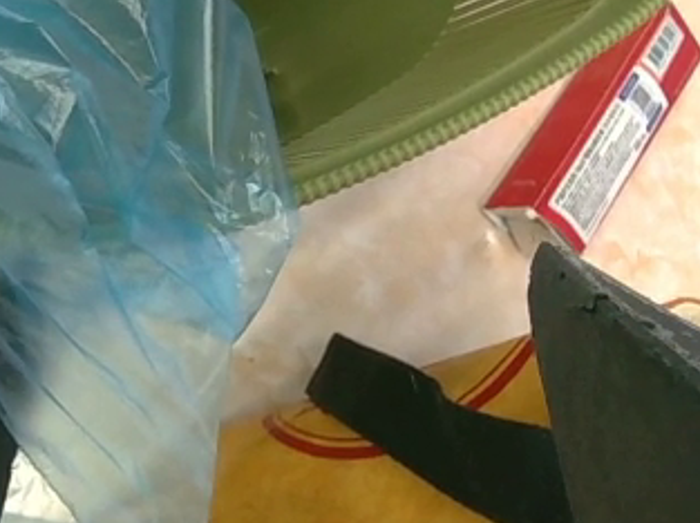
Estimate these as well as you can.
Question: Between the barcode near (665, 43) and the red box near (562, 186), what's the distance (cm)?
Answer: 13.5 centimeters

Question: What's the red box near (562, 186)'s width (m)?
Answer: 0.061 meters

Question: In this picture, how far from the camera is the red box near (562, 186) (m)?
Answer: 0.501 meters

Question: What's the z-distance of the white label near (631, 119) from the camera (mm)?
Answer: 534 millimeters

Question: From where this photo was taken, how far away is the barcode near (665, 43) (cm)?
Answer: 55.9 centimeters

